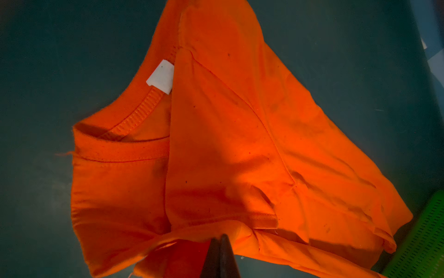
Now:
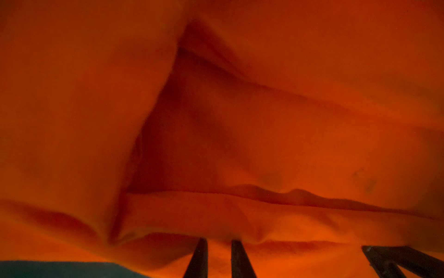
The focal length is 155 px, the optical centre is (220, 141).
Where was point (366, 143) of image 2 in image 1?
[325, 205]
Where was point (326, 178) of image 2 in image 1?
[311, 215]
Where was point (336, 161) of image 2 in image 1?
[315, 209]
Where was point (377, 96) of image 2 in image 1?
[330, 192]
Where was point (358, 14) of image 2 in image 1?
[328, 170]
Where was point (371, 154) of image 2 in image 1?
[325, 209]
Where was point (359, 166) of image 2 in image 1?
[321, 212]
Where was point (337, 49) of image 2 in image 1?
[323, 177]
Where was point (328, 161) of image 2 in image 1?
[313, 209]
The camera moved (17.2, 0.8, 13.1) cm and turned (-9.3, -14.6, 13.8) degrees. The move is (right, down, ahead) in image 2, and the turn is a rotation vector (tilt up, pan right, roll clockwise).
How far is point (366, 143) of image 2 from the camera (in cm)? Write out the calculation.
Same point in image 1: (325, 205)
Lens distortion: small, but non-square pixels can throw off triangulation
Depth ≈ 9.0 cm
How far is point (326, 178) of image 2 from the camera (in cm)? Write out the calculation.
Same point in image 1: (311, 215)
Lens distortion: small, but non-square pixels can throw off triangulation
Depth ≈ 9.7 cm
